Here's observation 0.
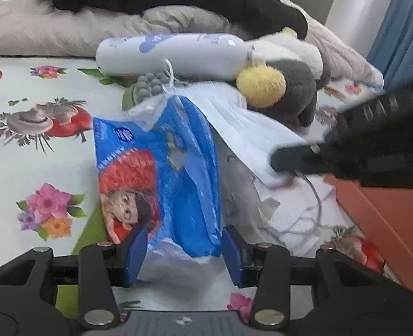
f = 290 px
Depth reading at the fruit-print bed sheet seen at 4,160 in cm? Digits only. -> 22.8
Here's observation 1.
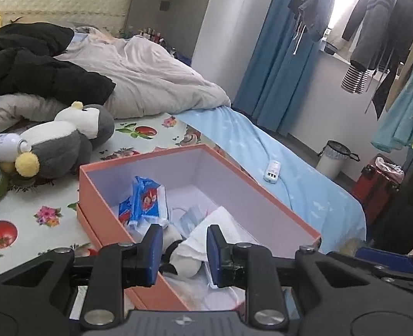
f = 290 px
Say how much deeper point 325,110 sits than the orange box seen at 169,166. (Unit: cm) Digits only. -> 179.2
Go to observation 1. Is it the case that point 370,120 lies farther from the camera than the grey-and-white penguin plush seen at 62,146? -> Yep
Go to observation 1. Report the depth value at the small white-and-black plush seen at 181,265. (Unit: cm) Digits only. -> 46.1
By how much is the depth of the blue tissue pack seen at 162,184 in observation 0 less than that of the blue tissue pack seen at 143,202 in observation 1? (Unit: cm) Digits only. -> 32.8
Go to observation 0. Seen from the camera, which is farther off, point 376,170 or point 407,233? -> point 407,233
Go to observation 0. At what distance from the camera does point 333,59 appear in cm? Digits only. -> 74.6
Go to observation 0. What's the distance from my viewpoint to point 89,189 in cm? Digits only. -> 24.2
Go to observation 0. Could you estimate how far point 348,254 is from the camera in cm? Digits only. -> 26.7
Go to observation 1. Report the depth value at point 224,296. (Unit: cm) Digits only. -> 47.3
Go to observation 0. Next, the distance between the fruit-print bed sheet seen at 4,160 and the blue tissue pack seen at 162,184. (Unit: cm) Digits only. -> 16.6
